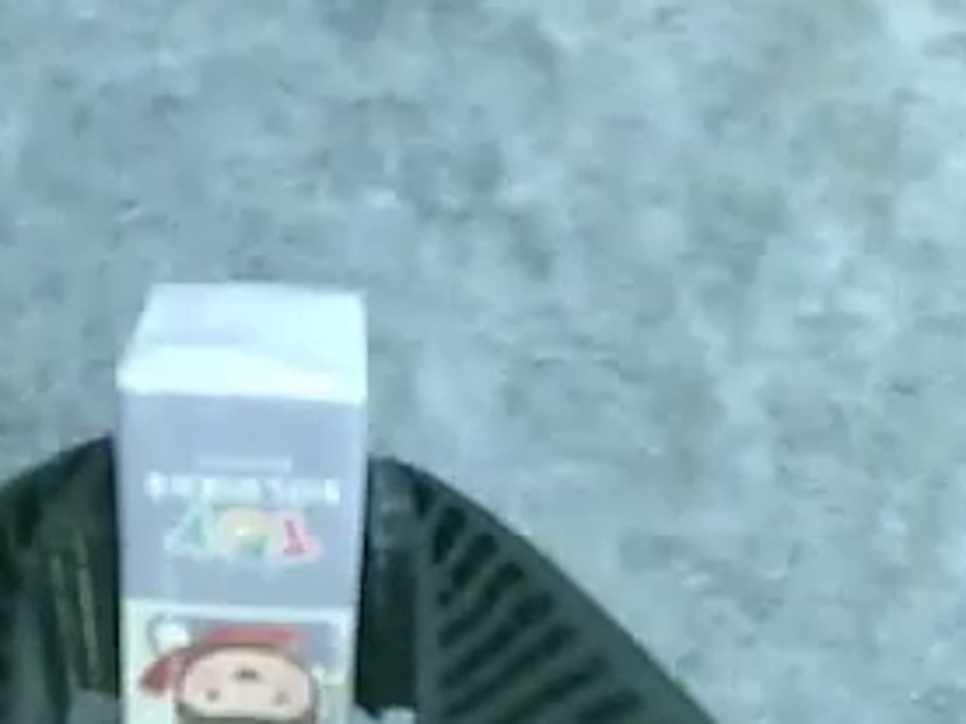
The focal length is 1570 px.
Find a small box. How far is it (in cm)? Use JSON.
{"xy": [239, 445], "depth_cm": 11.5}
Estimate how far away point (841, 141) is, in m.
0.15
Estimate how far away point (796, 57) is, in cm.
14.8
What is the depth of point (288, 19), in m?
0.14
